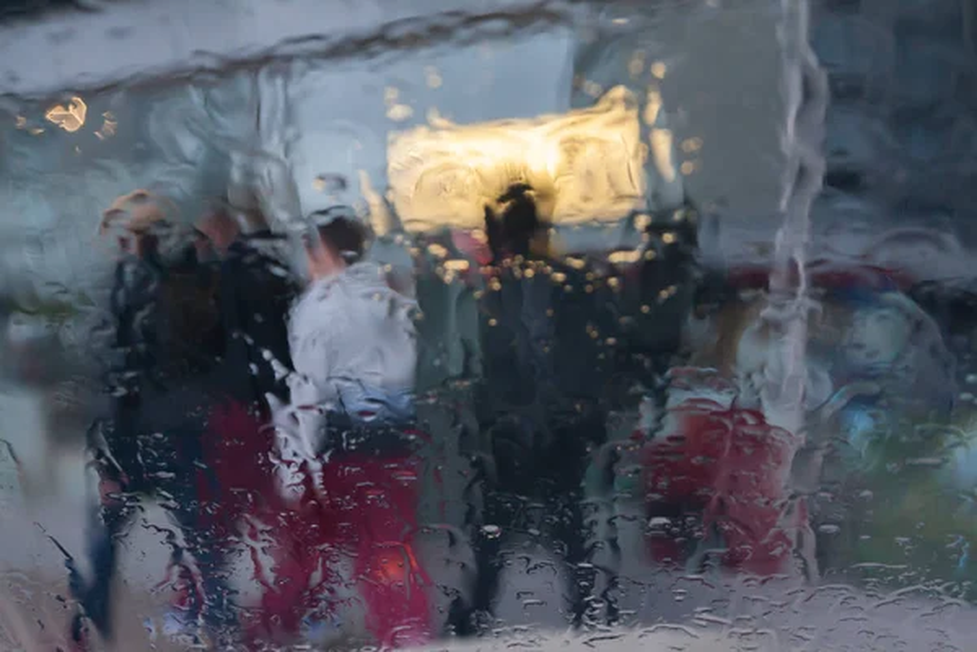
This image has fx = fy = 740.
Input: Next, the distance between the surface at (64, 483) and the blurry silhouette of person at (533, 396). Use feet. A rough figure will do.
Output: 6 ft.
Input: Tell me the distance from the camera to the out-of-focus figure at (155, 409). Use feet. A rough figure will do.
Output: 9 ft.
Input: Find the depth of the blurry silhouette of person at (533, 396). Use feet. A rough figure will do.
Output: 9 ft.
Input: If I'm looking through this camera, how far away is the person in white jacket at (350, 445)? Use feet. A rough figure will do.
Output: 9 ft.
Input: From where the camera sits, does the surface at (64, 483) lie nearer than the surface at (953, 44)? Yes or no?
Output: No.
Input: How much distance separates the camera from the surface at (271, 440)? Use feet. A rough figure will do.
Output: 9 ft.
